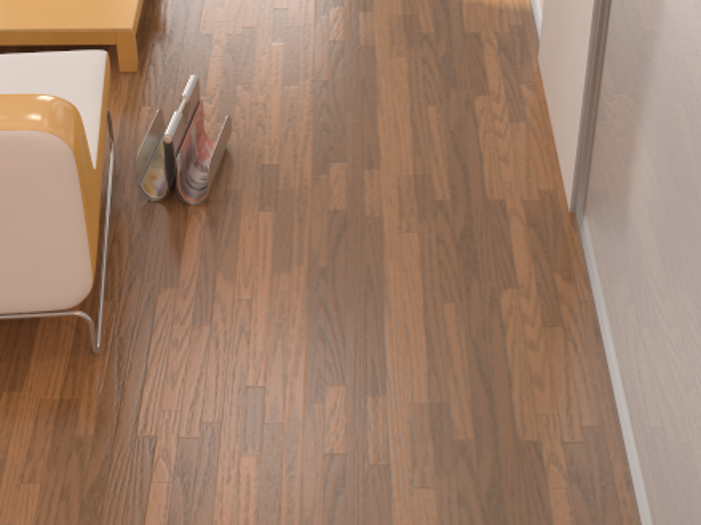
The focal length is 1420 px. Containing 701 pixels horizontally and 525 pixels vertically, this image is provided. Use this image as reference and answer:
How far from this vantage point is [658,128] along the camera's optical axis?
2.64 metres

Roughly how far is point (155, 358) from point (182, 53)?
1267 millimetres

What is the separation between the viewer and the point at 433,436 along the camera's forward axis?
3.02 m

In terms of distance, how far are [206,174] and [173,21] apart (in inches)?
31.4

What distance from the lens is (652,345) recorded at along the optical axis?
274cm

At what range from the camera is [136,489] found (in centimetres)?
290

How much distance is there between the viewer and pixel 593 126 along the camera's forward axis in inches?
131

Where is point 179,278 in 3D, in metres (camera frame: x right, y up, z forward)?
(-0.41, -0.04, 3.38)

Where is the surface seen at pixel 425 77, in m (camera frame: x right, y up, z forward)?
(0.21, 0.53, 4.03)

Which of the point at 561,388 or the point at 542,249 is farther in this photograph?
the point at 542,249

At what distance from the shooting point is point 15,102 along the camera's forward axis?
110 inches

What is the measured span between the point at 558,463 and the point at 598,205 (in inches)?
25.3

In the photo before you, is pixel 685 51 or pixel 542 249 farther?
pixel 542 249

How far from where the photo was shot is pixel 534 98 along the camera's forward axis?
396 centimetres

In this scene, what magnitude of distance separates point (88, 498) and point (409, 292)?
91 cm

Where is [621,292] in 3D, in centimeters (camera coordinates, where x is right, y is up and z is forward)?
(56, -6, 302)

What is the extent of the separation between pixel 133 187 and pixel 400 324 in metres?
0.84

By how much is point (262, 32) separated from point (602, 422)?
1740mm

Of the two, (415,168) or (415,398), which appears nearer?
(415,398)

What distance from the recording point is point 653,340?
8.93 ft

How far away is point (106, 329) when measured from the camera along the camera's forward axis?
325cm

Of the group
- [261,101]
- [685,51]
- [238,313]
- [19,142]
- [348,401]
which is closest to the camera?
[685,51]

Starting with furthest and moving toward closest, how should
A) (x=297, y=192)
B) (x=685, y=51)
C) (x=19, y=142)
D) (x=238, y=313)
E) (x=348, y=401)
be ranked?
1. (x=297, y=192)
2. (x=238, y=313)
3. (x=348, y=401)
4. (x=19, y=142)
5. (x=685, y=51)
